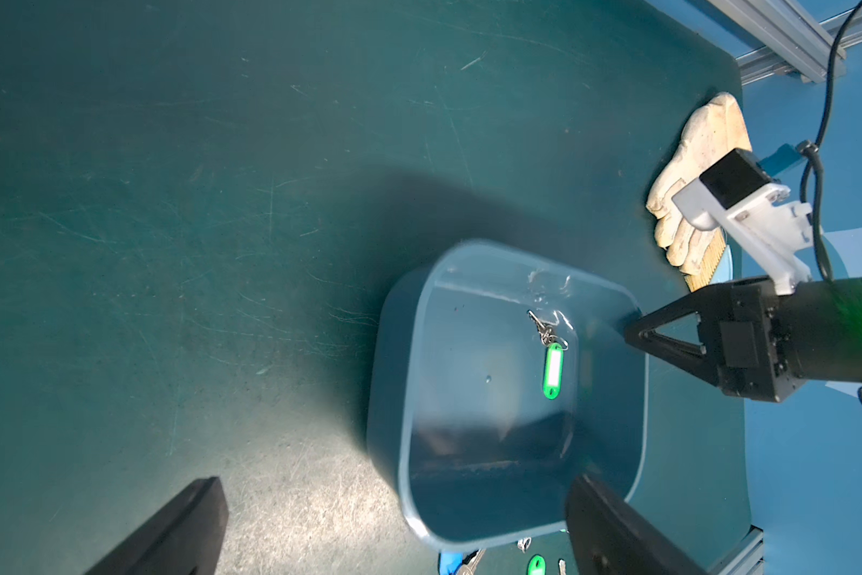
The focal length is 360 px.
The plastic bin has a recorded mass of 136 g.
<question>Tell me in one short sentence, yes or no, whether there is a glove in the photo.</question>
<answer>Yes, there is a glove on the table.</answer>
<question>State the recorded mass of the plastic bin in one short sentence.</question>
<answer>The recorded mass of the plastic bin is 136 g.</answer>
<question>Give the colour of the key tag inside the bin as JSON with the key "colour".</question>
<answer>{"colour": "green"}</answer>
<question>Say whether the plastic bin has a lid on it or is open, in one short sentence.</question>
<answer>The plastic bin is open.</answer>
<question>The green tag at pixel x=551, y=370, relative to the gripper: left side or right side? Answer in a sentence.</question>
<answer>It's right for the green tag at pixel x=551, y=370.</answer>
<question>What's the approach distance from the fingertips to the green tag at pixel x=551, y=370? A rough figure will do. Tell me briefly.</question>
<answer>8 inches ahead.</answer>
